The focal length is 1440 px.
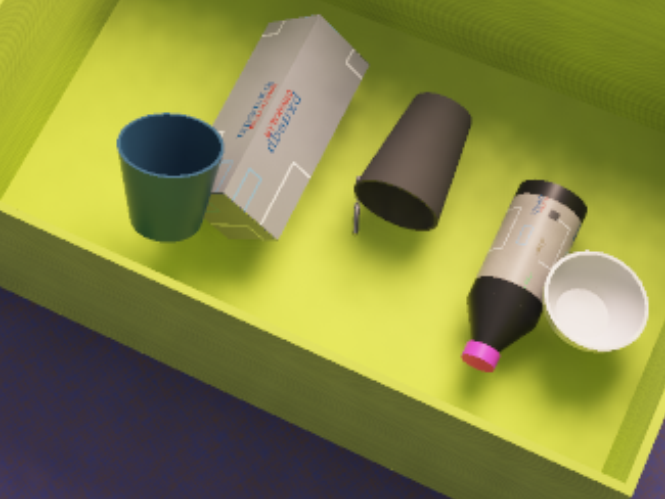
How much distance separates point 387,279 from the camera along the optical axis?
51.27 inches

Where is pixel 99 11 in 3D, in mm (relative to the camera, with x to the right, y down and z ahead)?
(-222, -229, 1369)

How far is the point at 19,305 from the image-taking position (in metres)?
1.290

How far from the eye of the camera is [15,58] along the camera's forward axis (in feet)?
4.020

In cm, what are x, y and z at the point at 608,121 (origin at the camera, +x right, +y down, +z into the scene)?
(25.1, -11.7, 136.6)

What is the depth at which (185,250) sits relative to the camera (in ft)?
4.294

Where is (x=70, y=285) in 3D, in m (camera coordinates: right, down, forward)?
(-0.217, 0.030, 1.183)

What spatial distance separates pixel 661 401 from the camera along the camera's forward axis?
1039 mm

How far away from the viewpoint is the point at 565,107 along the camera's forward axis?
4.497 feet

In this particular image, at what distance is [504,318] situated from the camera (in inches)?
48.51

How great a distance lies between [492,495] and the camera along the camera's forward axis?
116.9 cm

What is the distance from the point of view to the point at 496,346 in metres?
1.237
